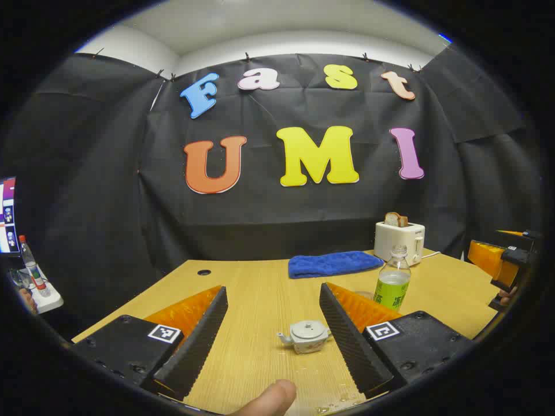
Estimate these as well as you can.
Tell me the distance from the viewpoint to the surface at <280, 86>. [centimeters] Estimated at 74.8 cm.
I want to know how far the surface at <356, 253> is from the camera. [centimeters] About 62.9 cm.
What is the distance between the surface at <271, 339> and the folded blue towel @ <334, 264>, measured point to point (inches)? Just about 14.9 in.
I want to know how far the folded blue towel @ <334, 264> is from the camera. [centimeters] Roughly 57.6 cm.
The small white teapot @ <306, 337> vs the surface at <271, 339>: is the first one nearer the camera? yes
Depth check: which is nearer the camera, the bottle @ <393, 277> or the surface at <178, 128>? The bottle @ <393, 277>, I think.
